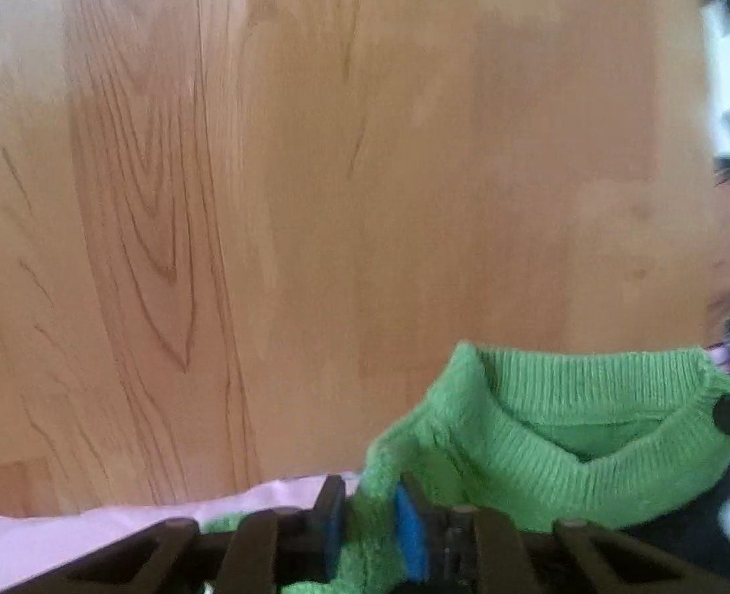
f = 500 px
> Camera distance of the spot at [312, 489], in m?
0.351
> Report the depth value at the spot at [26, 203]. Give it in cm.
26.5
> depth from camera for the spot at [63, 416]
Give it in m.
0.314
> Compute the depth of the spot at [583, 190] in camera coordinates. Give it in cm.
35.3
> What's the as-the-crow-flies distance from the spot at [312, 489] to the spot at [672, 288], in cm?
36.9
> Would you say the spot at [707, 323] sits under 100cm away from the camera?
Yes.
